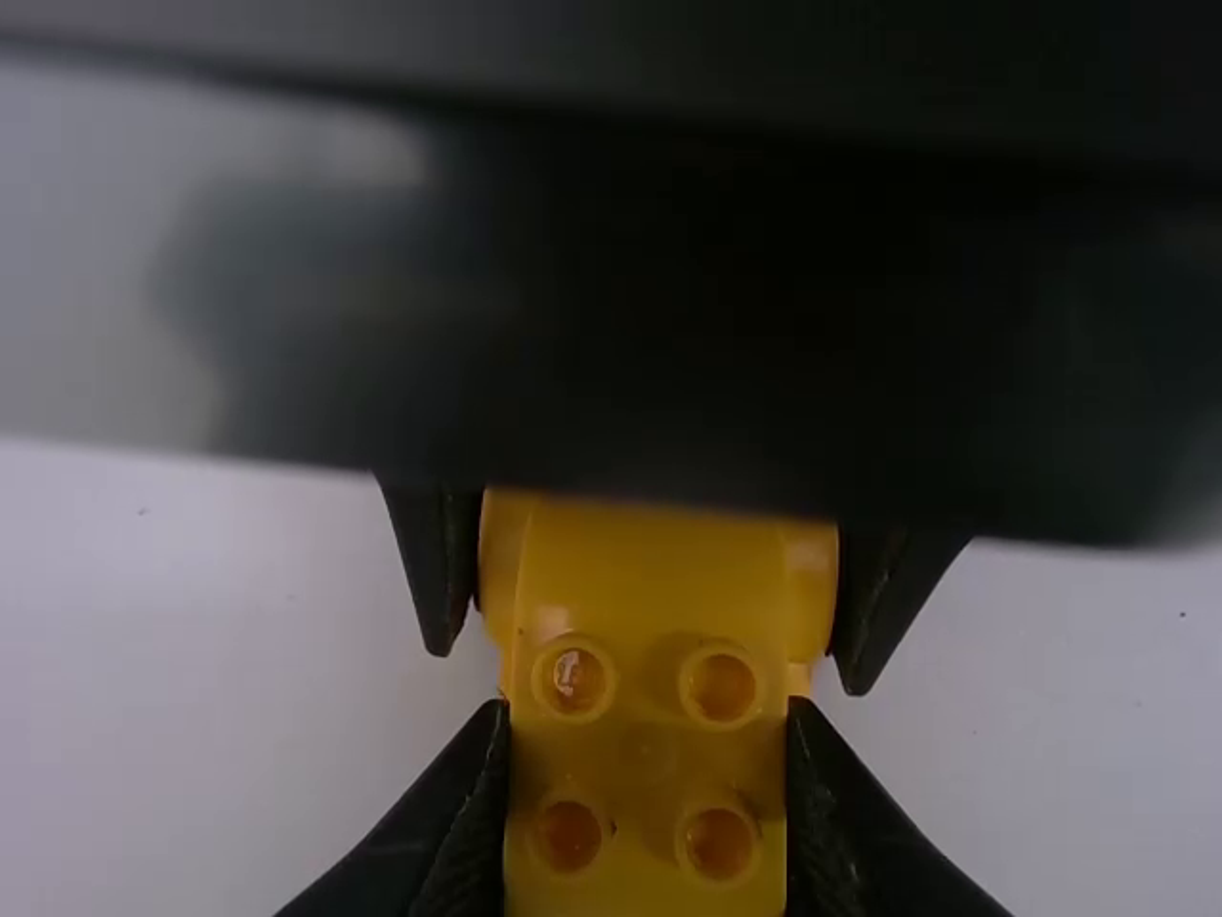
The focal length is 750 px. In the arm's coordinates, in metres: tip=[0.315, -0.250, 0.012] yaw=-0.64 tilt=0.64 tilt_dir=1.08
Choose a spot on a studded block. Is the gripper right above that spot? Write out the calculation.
Studded block: pixel (650, 774)
Where the gripper would land: (631, 736)
Gap right in the picture ≈ 0.003 m
Gap up in the picture ≈ -0.001 m
Picture right, in the arm's axes = (cos(yaw), sin(yaw)) = (cos(-0.64), sin(-0.64)) = (0.802, -0.597)
Picture up, in the arm's axes = (-sin(yaw), cos(yaw)) = (0.597, 0.802)
Move = gap right · picture right + gap up · picture up = 0.003 · (0.802, -0.597) + (-0.001) · (0.597, 0.802) = (0.002, -0.003) m
Target = tip + move = (0.315, -0.250) + (0.002, -0.003) = (0.317, -0.253) m
Distance to move = √(0.002² + (-0.003)²) = 0.004 m
Lined up (within 0.02 m)? 0.004 < 0.02, so yes
